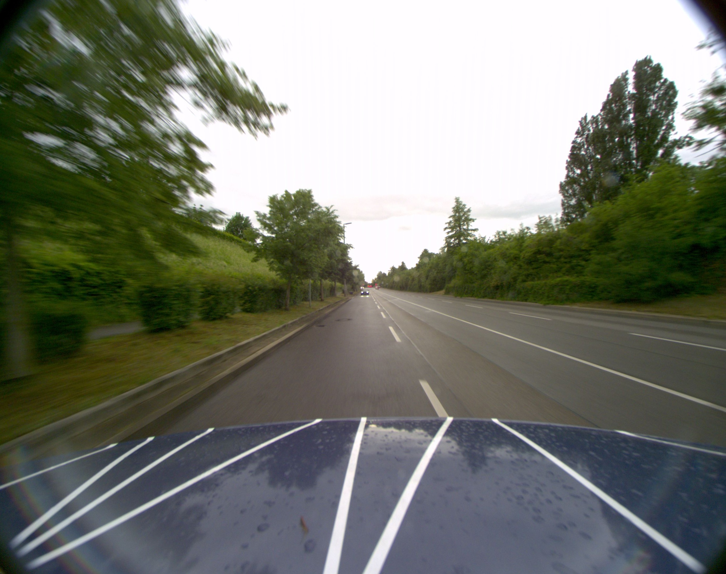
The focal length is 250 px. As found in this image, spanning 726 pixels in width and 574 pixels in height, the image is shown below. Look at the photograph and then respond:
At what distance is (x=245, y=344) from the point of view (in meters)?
6.43

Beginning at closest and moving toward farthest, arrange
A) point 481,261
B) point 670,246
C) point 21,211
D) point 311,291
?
point 21,211 → point 670,246 → point 311,291 → point 481,261

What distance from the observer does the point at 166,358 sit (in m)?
5.01

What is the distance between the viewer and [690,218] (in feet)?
36.4

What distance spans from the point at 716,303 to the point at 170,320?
1792 cm

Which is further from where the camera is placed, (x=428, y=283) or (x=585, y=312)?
(x=428, y=283)

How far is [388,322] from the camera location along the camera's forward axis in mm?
12479

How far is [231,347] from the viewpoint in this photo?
20.1ft

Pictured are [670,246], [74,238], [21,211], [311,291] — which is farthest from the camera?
[311,291]

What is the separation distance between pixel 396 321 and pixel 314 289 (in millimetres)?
10006

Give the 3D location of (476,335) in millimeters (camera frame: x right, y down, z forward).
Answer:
(3826, 1548, 8710)

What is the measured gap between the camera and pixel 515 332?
8.91 meters

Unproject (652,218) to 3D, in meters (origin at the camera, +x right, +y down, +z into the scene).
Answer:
(13.77, -3.39, 12.18)

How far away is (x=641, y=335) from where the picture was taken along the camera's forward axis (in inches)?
308

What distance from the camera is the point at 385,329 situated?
10.3m

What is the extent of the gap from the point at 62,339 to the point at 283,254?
8305mm

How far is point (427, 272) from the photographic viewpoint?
165ft

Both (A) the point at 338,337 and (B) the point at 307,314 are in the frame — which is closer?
(A) the point at 338,337

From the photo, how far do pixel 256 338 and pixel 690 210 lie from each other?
60.1 feet

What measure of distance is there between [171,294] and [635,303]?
18158 mm

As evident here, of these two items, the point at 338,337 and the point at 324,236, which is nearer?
the point at 338,337

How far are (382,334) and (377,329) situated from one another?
1.13 m

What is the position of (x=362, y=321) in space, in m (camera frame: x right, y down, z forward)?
(-0.08, 1.55, 12.52)
